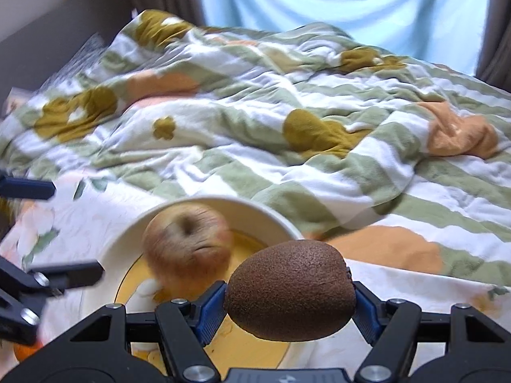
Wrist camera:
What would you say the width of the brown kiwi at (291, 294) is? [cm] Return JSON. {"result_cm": 5.4}
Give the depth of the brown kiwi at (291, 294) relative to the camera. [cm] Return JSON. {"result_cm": 11.2}
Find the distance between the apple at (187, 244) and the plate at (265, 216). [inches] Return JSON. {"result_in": 2.9}
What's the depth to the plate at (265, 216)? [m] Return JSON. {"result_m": 0.247}
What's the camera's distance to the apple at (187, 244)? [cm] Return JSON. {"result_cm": 19.7}
